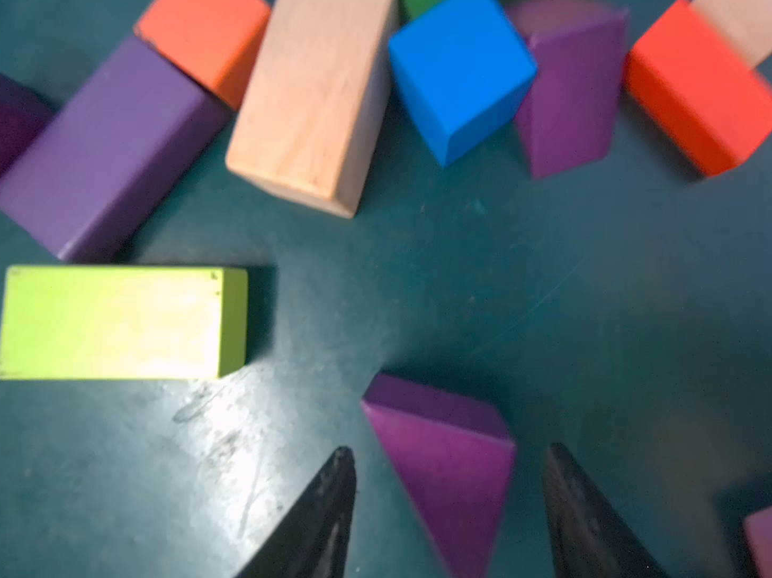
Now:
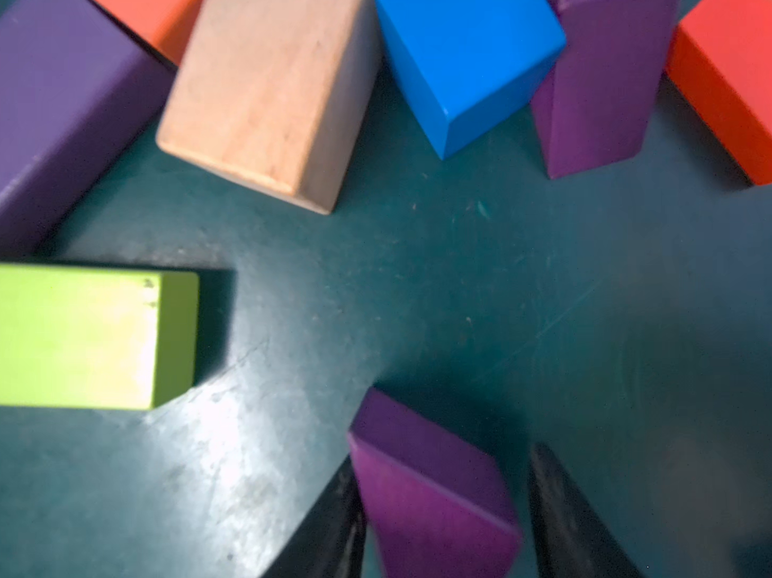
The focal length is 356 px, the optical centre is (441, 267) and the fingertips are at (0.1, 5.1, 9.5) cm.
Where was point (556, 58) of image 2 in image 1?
[531, 82]
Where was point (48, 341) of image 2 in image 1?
[135, 326]
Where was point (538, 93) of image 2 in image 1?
[520, 111]
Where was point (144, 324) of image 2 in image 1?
[211, 310]
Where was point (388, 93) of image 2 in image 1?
[398, 118]
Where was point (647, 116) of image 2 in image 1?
[613, 124]
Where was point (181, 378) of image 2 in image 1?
[237, 356]
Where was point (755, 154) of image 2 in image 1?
[704, 150]
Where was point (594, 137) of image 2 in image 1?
[569, 143]
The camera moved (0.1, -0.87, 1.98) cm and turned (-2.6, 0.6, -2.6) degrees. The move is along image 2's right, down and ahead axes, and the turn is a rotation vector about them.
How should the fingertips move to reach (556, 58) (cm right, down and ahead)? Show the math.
Same point in image 1: (531, 82)
Lens distortion: small, but non-square pixels can throw off triangulation
Depth ≈ 8.0 cm
Right of the camera ≈ 2.6 cm
Down from the camera ≈ -4.4 cm
From the fingertips = (right, down, depth) − fingertips = (2.6, -4.4, 8.0) − (0.1, 5.1, 9.5) = (2.5, -9.5, -1.5) cm
Would the fingertips close on that exact spot? no
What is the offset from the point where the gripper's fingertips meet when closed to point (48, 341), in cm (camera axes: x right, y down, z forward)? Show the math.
Same point in image 1: (135, 326)
Lens distortion: small
Without the rotation = (135, 326) rotated by (2.6, -0.6, 2.6) degrees = (128, 296)
Parallax in x = 128 − 48 = 80 px
Pixels from centre = 128 − 441 = -313 px
Depth = (focal length × move right − pixels from centre × move ahead) ÷ parallax = (356 × 0.1 − (-313) × 1.98) ÷ 80 = (35.6 − (-619.74)) ÷ 80 = 655.34 ÷ 80 = 8.2 cm
Right of the camera = (x − centre x) × depth ÷ focal length = (48 − 441) × 8.2 ÷ 356 = -9.1 cm
Down from the camera = (y − centre y) × depth ÷ focal length = (341 − 267) × 8.2 ÷ 356 = 1.7 cm
From the fingertips = (right, down, depth) − fingertips = (-9.1, 1.7, 8.2) − (0.1, 5.1, 9.5) = (-9.2, -3.4, -1.3) cm
Would the fingertips close on that exact spot? no
